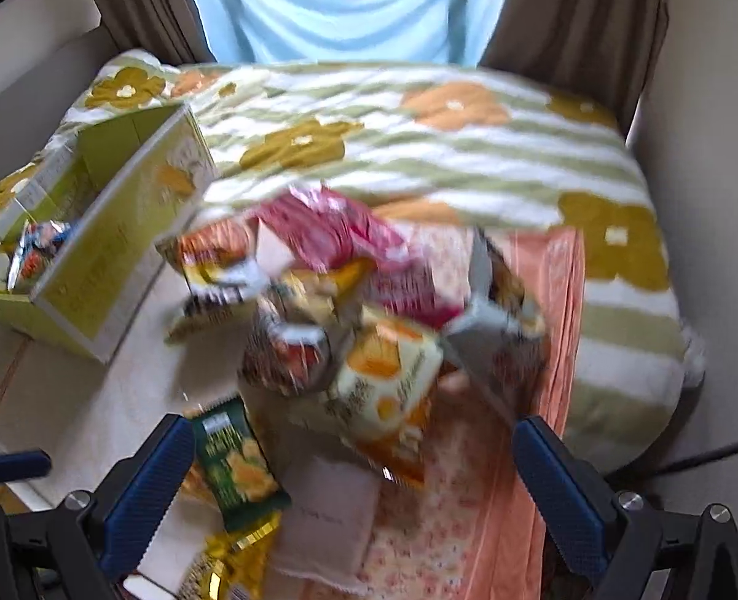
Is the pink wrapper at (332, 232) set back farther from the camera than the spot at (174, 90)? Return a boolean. false
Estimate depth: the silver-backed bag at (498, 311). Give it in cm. The depth is 23.8 centimetres.
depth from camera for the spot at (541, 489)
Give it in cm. Approximately 9.0 centimetres.
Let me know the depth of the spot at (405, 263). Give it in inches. 12.3 inches.
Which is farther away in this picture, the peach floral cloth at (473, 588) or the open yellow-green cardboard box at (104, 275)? The open yellow-green cardboard box sits farther back.
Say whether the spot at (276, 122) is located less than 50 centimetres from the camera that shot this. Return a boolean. false
